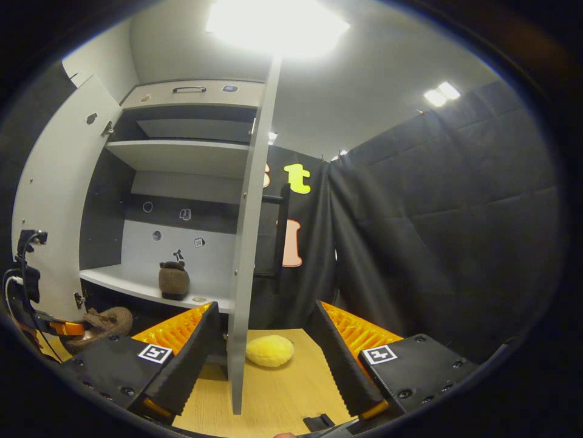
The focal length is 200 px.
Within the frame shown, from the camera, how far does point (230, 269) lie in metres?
0.668

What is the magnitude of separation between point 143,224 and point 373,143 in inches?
55.69

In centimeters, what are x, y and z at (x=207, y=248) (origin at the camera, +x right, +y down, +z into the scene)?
(-30.7, 12.3, 65.9)

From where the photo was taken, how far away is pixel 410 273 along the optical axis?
739 millimetres

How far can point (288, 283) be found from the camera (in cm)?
108.6

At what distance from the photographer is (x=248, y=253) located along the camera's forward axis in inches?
7.07

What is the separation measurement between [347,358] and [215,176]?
74.7cm

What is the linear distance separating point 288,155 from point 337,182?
16.84 inches

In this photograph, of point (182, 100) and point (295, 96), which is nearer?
point (182, 100)

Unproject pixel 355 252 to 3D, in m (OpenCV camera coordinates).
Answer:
(0.368, 0.213, 1.053)

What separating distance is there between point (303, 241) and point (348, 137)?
3.908ft

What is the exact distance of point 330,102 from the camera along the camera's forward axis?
145.2 cm

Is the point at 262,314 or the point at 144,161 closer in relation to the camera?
the point at 144,161

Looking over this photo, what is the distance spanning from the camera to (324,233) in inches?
49.25

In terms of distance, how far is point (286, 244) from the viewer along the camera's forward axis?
113.1 centimetres

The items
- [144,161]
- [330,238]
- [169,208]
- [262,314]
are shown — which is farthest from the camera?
[330,238]

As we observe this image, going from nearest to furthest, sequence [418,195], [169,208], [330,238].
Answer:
1. [169,208]
2. [418,195]
3. [330,238]

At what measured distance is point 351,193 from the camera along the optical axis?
1229mm

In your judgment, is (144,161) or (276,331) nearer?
(144,161)

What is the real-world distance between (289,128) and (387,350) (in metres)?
1.740

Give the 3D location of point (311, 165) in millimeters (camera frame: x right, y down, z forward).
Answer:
(160, -466, 1459)

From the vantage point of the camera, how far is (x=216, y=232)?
67.9cm

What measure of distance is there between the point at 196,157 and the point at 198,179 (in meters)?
0.197
